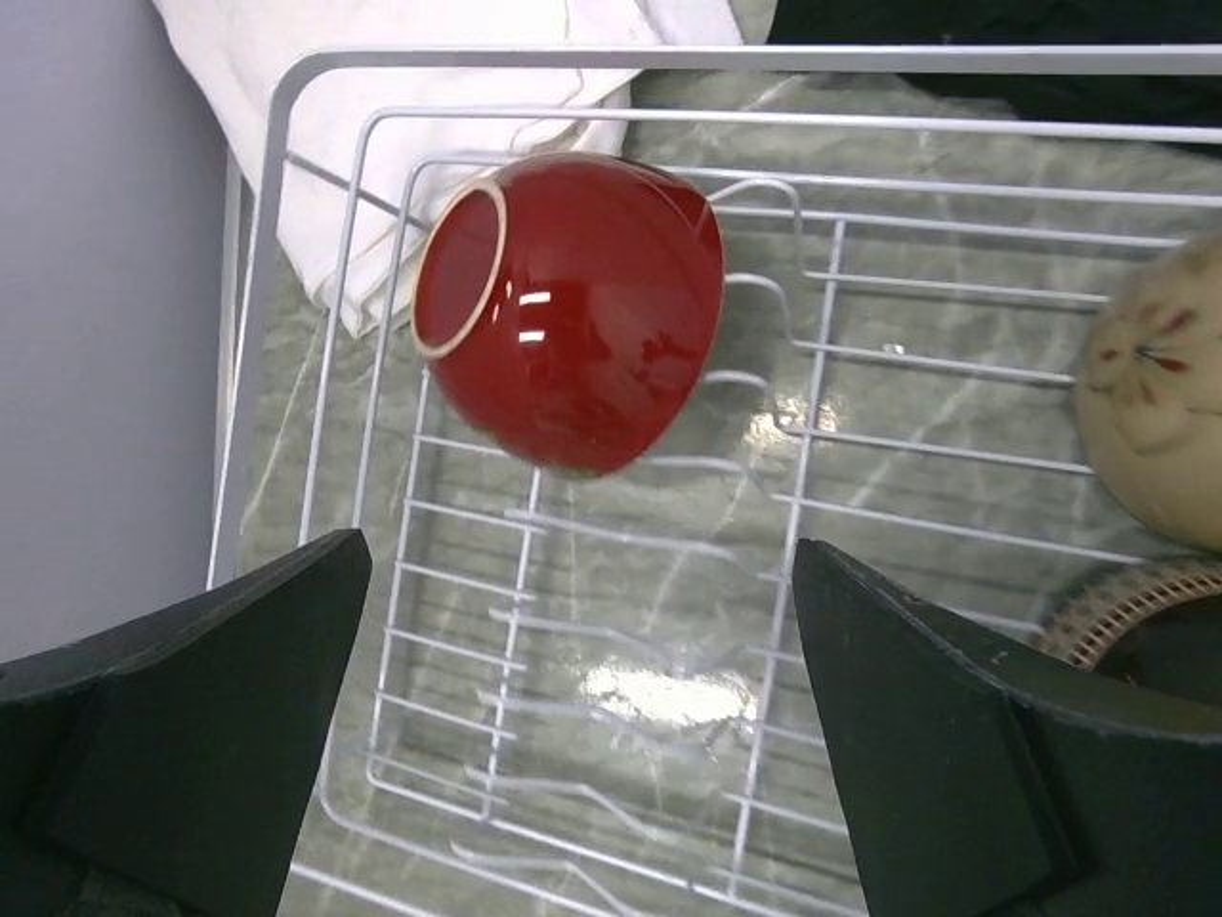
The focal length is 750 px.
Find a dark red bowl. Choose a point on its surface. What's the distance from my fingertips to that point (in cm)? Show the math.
Where the fingertips would meet: at (578, 552), depth ~ 14.9 cm
Dark red bowl: at (566, 306), depth ~ 22.0 cm
Ahead = object depth - fingertip depth = 22.0 - 14.9 = 7.1 cm
Right of the fingertips ~ -0.7 cm
Down from the fingertips ~ -6.4 cm
Distance = sqrt(ahead**2 + right**2 + down**2) = sqrt(7.1**2 + (-0.7)**2 + (-6.4)**2) = 9.6 cm
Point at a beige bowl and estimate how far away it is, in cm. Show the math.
Pixel: (1148, 392)
Opposite edges: (1148, 266), (1148, 524)
Apparent size = 524 - 266 = 258 px
Physical size ~ 8.5 cm
Distance from the camera = focal length * physical size / apparent size = 750 * 8.5 / 258 = 24.7 cm
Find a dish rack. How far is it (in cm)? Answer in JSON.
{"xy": [613, 753], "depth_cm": 33.7}
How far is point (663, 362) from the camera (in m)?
0.229
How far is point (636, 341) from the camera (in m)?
0.225
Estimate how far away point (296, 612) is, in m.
0.118
